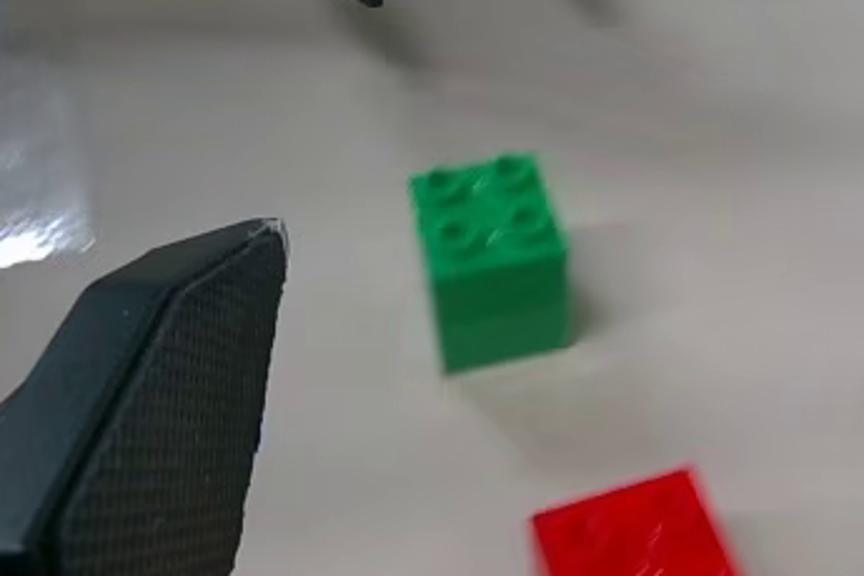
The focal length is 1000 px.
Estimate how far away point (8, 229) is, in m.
0.259
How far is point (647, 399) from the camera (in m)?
0.218
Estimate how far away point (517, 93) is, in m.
0.291
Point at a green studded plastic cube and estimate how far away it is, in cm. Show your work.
Position in the image: (487, 221)
Edges: (477, 163), (515, 357)
Apparent span = √((515 - 477)² + (357 - 163)²) = 198 px
Physical span ≈ 4.4 cm
Distance from the camera = focal length · physical span / apparent span = 1000 · 4.4 / 198 = 22.2 cm
